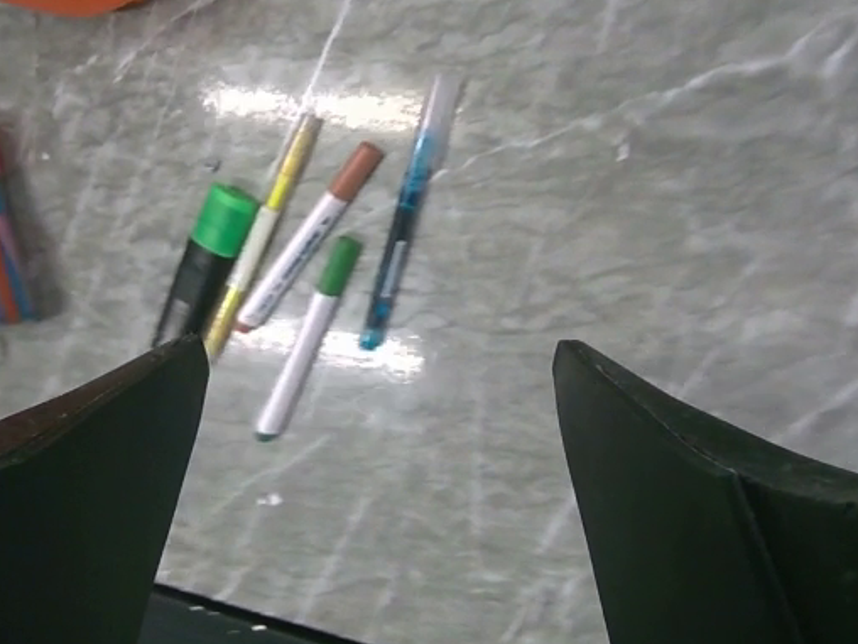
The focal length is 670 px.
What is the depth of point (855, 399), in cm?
28.7
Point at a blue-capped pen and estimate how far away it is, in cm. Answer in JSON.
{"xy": [433, 129], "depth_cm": 32.3}
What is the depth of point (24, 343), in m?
0.42
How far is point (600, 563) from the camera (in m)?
0.11
